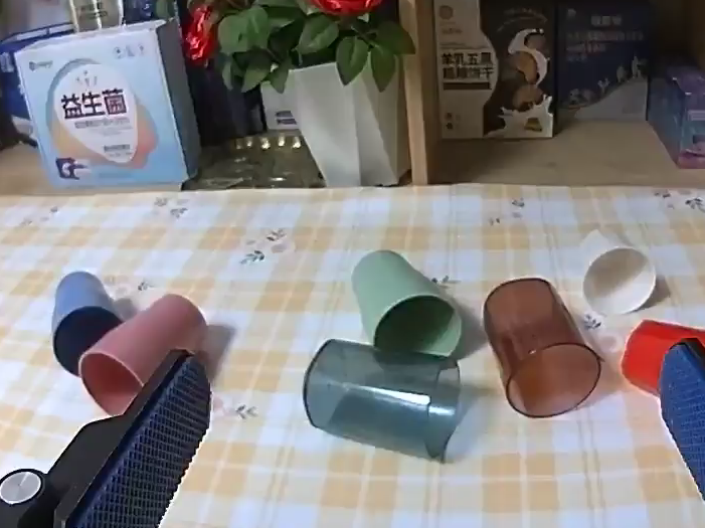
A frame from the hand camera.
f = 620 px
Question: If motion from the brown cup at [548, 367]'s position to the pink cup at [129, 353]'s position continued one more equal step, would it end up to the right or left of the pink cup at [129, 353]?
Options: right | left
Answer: left

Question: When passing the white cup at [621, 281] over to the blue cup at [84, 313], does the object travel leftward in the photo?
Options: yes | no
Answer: yes

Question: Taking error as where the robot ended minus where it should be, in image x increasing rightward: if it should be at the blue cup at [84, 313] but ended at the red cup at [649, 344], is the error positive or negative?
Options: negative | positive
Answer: positive

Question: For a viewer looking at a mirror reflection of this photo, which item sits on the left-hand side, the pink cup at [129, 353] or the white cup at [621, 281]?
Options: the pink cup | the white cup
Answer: the white cup

